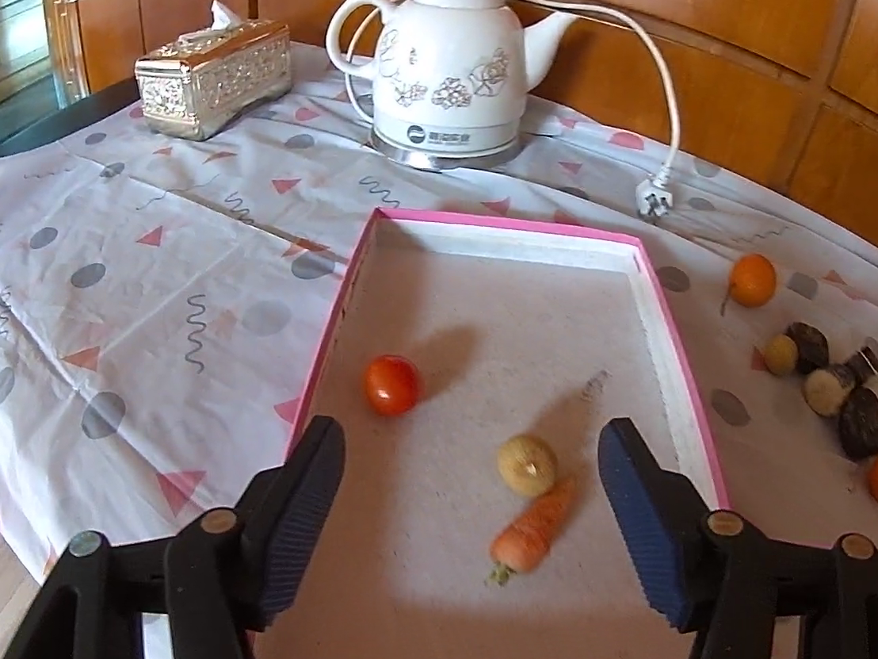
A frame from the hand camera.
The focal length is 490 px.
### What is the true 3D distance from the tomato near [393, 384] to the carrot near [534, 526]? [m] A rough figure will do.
0.09m

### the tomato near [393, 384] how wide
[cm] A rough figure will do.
3cm

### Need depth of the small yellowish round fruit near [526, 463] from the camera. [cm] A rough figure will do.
20cm

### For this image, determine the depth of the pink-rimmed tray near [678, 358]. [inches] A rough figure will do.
10in

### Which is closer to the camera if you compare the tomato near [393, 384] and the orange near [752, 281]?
The tomato

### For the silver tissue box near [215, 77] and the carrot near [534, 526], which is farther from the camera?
The silver tissue box

